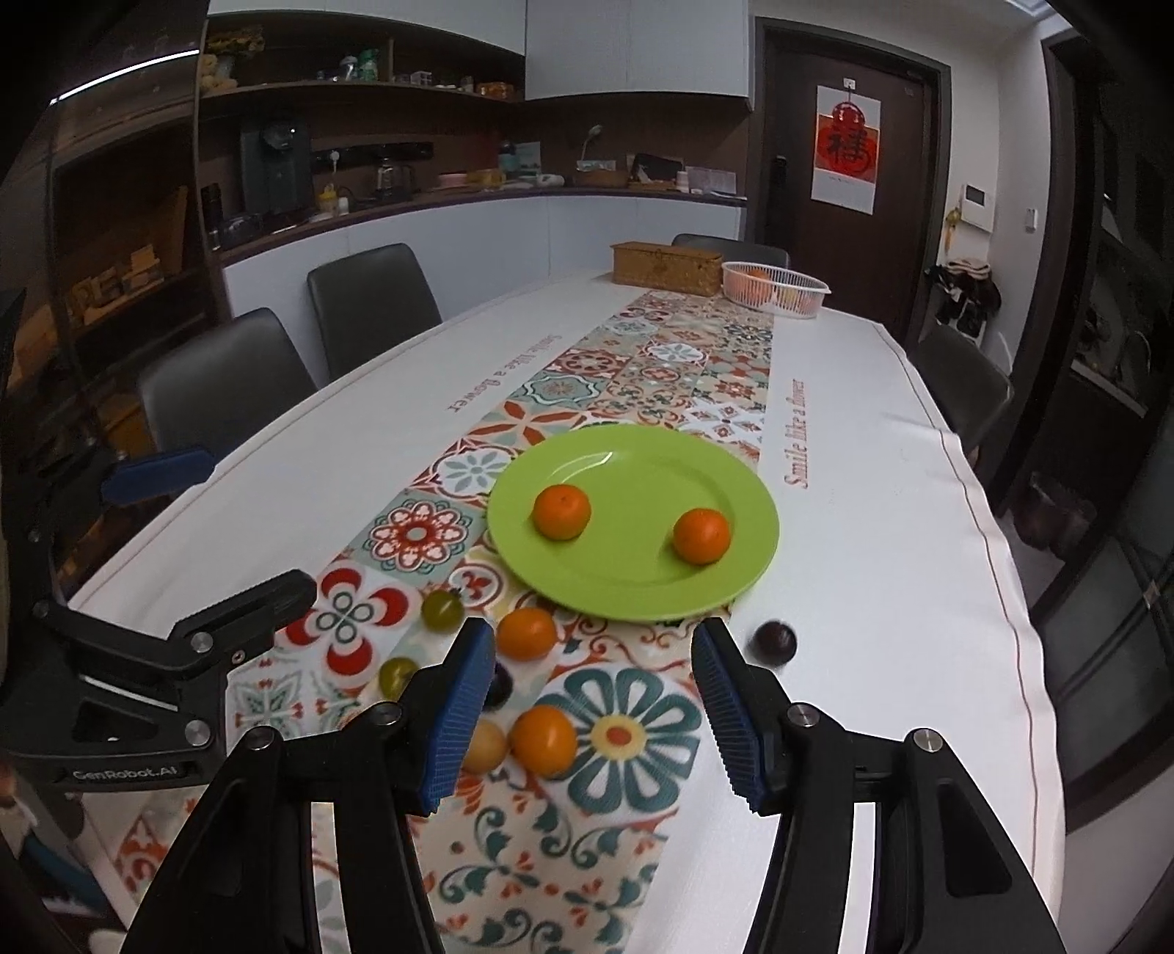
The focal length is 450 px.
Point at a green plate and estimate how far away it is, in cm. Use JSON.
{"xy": [642, 478], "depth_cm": 38.5}
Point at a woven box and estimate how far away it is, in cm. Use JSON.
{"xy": [642, 263], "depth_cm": 96.3}
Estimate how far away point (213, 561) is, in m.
0.303
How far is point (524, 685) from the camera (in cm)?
24.4
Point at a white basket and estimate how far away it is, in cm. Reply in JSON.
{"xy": [772, 289], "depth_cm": 82.8}
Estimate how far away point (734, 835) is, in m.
0.174
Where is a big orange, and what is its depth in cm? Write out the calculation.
Position in the image: (703, 531)
Opposite edges: (673, 536), (730, 536)
Span in pixels = 730 - 673 = 57 px
True span ≈ 3.9 cm
Depth = focal length · true span / span in pixels = 450 · 3.9 / 57 = 30.8 cm
